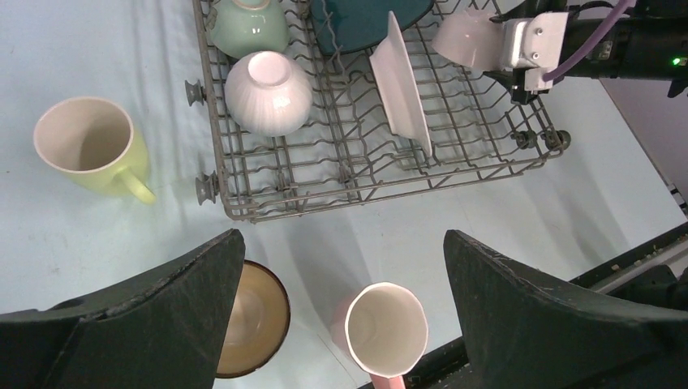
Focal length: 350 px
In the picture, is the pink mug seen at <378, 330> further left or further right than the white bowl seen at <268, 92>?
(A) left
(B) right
B
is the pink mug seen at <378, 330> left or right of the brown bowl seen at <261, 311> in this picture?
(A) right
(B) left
A
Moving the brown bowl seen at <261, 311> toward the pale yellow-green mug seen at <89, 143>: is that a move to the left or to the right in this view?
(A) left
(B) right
A
